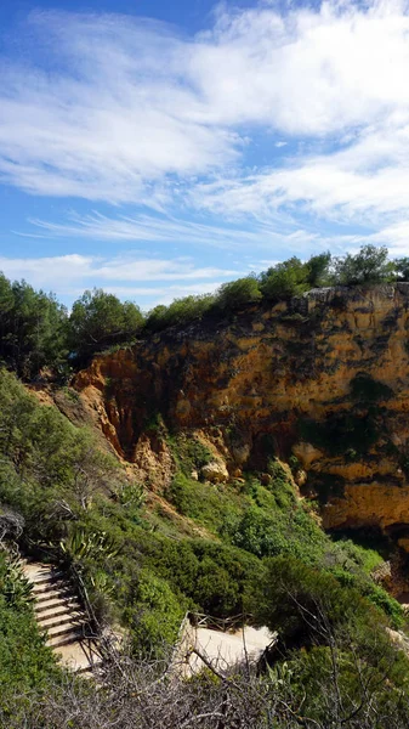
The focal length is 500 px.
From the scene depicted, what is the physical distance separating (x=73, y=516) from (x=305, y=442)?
14737 mm

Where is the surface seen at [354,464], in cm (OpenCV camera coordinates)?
(751, 500, 2514)

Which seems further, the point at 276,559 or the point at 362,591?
the point at 362,591

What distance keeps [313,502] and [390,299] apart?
38.3ft

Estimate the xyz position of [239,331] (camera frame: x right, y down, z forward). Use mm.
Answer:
(1821, -1727, 26062)

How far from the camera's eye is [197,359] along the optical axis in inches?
996

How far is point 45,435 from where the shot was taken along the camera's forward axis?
1616 cm

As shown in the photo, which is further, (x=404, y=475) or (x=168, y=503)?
(x=404, y=475)

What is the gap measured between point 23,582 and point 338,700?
819cm

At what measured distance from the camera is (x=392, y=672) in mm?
8734

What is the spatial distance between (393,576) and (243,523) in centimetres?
856

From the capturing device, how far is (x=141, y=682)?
456cm

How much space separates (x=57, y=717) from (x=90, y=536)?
27.9 feet

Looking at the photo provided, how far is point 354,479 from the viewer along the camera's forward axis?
2516 centimetres

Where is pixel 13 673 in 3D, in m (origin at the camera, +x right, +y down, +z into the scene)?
(-3.05, 4.94, 8.06)

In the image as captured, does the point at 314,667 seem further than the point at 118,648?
No

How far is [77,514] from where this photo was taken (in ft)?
44.7

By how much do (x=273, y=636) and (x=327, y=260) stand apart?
847 inches

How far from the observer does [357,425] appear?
86.0 ft

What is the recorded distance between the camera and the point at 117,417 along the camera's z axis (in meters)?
23.3

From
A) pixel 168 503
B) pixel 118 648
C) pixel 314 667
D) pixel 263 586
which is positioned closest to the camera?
pixel 314 667

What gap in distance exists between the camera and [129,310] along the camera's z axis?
25.6 m

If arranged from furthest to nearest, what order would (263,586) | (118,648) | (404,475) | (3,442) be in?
1. (404,475)
2. (3,442)
3. (263,586)
4. (118,648)
